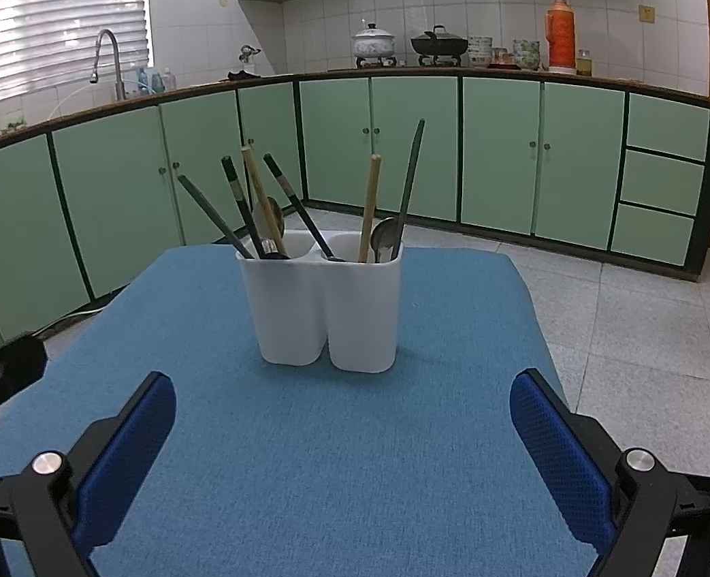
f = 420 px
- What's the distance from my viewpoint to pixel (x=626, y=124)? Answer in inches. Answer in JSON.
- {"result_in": 51.2}
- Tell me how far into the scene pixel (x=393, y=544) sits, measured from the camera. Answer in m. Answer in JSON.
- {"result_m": 0.248}
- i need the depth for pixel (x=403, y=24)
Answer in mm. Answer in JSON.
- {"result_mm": 2100}
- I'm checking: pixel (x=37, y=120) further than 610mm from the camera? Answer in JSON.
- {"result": true}
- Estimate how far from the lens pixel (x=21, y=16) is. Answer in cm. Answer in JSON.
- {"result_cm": 112.9}
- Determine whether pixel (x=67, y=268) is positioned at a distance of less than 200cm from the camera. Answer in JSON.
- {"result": true}
